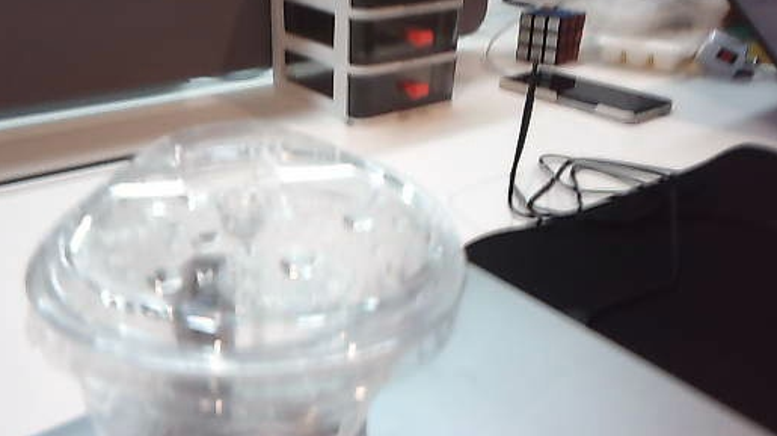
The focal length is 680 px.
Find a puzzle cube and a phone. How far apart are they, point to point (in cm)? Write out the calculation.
Puzzle cube: pixel (551, 30), depth ≈ 84.0 cm
Phone: pixel (628, 106), depth ≈ 67.4 cm
Difference in the image plane ≈ 11.9 cm
Depth difference = 84.0 - 67.4 = 16.6 cm
Distance = √(difference in the image plane² + depth difference²) = √(11.9² + 16.6²) = 20.4 cm
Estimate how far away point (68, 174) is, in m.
0.544
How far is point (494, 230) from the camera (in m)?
0.462
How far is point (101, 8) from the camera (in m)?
0.636
